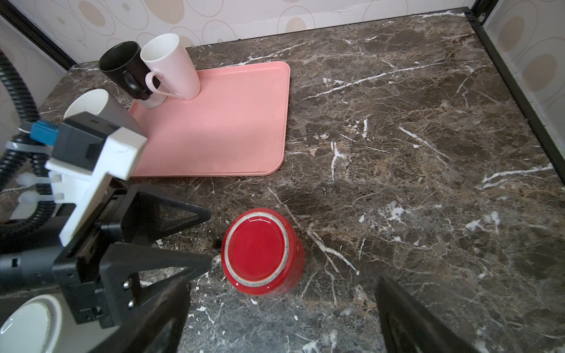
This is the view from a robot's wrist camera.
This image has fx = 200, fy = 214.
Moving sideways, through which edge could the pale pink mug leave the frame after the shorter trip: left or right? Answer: Left
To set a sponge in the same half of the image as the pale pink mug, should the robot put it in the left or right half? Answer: Left
